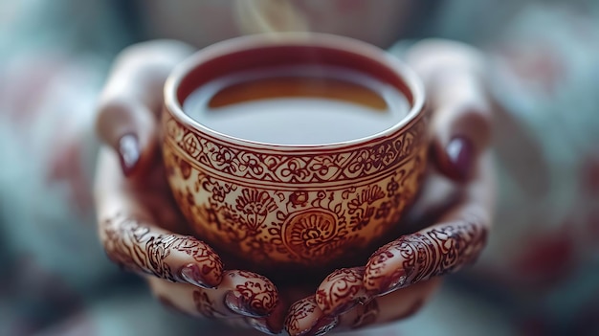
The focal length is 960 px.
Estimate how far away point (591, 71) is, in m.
0.50
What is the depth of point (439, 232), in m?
0.34
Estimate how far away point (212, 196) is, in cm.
32.2
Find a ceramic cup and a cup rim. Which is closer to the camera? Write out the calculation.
Ceramic cup: pixel (286, 175), depth ~ 31.1 cm
Cup rim: pixel (294, 41), depth ~ 38.2 cm
Depths: 31.1 < 38.2
Answer: ceramic cup
